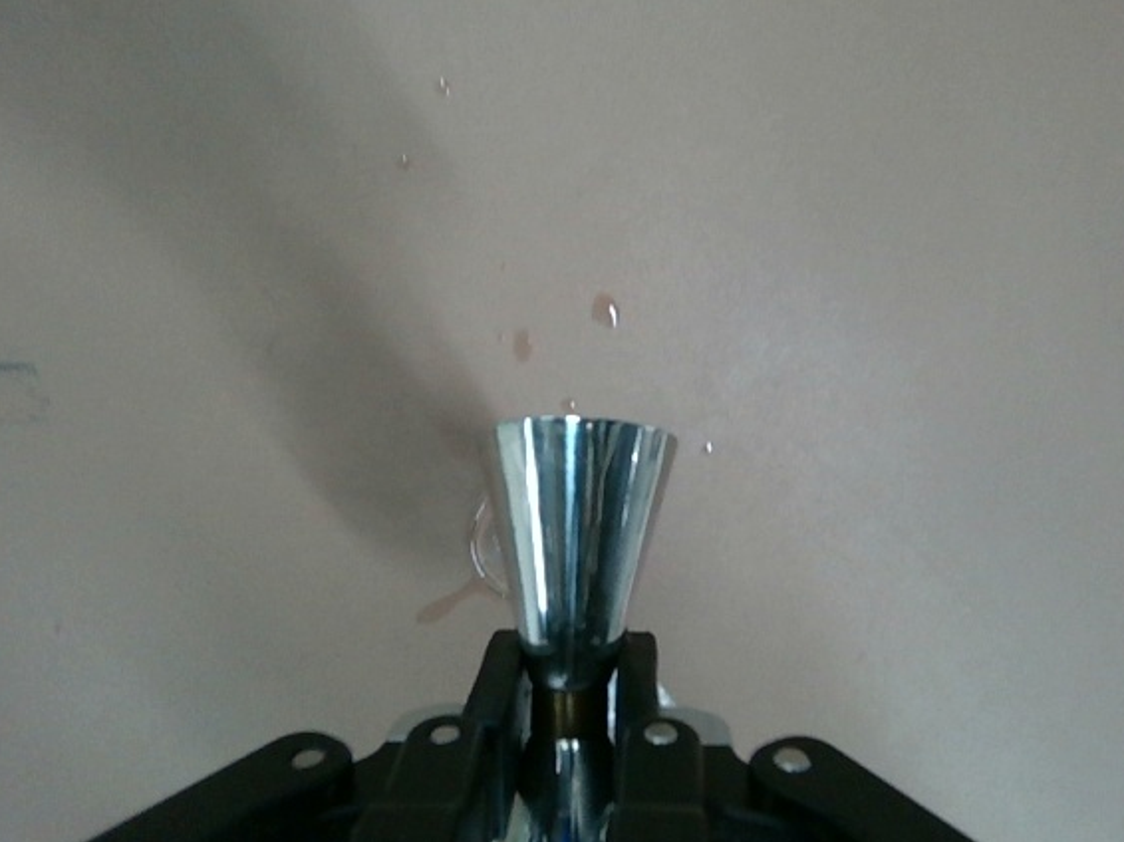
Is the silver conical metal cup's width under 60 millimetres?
Yes.
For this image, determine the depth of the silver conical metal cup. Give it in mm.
141 millimetres.
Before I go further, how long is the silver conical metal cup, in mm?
45 millimetres.
